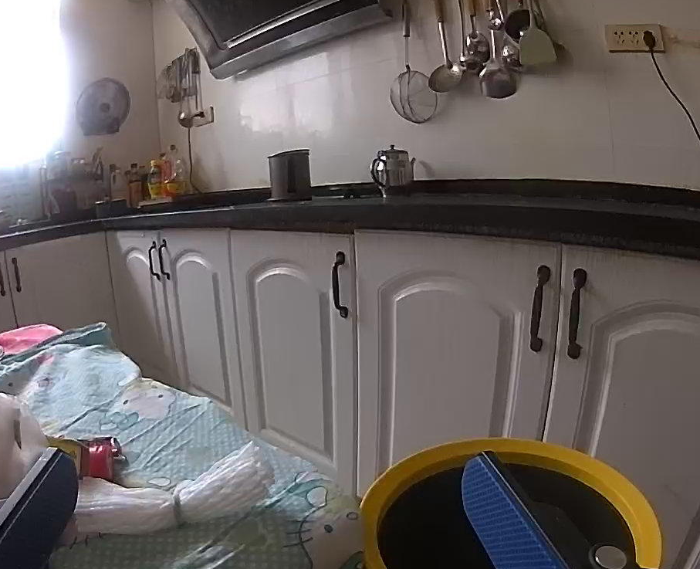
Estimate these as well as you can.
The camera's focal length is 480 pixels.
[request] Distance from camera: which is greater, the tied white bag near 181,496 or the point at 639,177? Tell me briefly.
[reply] The point at 639,177 lies farther out.
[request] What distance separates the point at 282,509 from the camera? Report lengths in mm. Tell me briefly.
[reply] Looks like 306 mm.
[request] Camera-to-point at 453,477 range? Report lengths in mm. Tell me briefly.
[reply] Somewhere near 460 mm.
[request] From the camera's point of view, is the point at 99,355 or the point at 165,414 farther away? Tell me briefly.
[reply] The point at 99,355 is the more distant one.
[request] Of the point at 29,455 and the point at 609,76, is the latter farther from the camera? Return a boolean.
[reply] True
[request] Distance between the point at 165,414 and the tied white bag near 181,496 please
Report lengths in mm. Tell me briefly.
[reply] Just about 179 mm.
